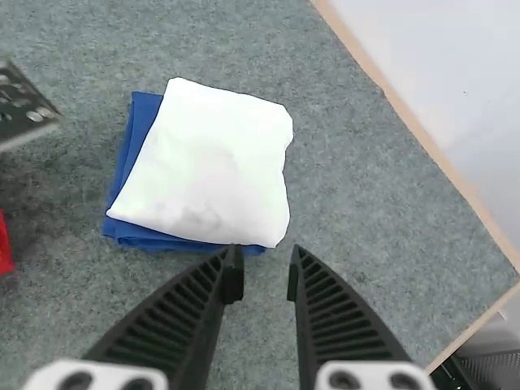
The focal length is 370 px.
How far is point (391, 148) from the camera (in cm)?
40.5
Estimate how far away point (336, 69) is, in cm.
41.9
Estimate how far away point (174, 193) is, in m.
0.281
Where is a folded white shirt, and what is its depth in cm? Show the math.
Pixel: (212, 171)
Edge pixels: (141, 148), (284, 184)
Apparent span = √((284 - 141)² + (184 - 148)²) = 147 px
Actual span ≈ 12.0 cm
Depth = focal length × actual span / apparent span = 370 × 12.0 / 147 = 30.2 cm
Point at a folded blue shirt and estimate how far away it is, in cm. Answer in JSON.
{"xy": [140, 131], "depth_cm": 30.9}
